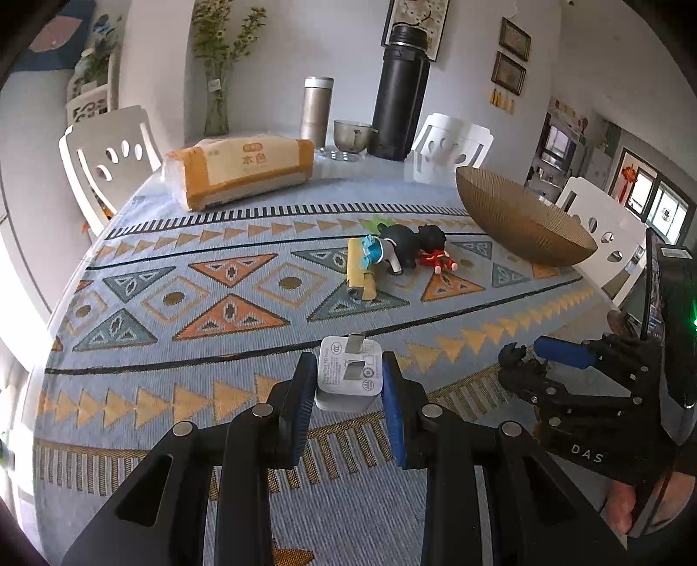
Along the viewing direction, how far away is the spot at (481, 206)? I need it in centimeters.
Its depth is about 30.0 cm.

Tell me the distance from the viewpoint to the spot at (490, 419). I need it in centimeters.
The spot at (490, 419) sits about 14.4 cm away.

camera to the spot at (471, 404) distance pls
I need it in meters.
I'd say 0.152 m.

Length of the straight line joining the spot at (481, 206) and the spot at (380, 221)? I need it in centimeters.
I get 13.5 cm.

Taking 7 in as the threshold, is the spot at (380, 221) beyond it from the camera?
yes

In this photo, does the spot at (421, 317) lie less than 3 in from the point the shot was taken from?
no

